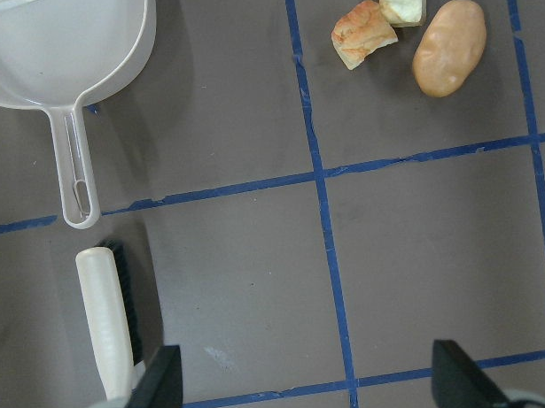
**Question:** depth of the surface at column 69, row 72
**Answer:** The surface at column 69, row 72 sits about 0.456 meters away.

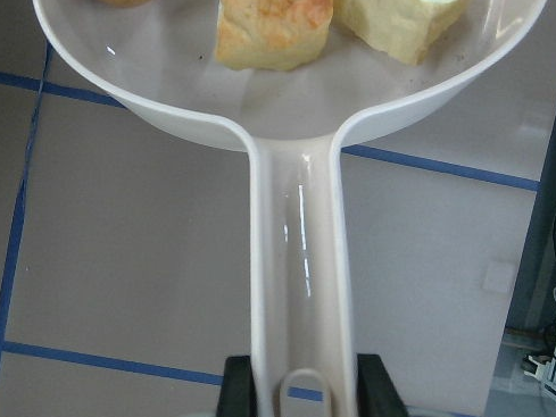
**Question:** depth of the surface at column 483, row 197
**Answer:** The surface at column 483, row 197 sits about 0.493 meters away.

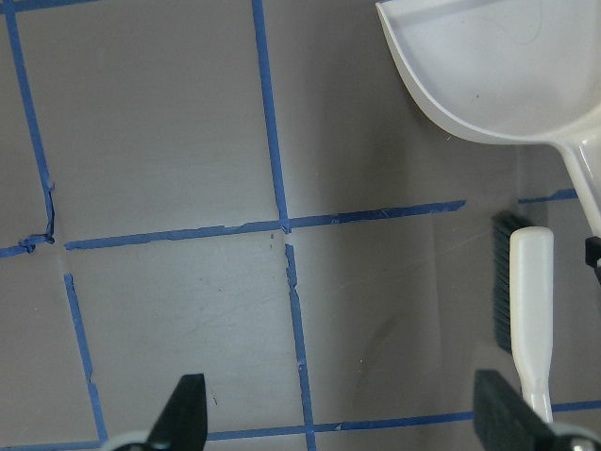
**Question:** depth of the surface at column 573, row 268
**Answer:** The surface at column 573, row 268 sits about 0.454 meters away.

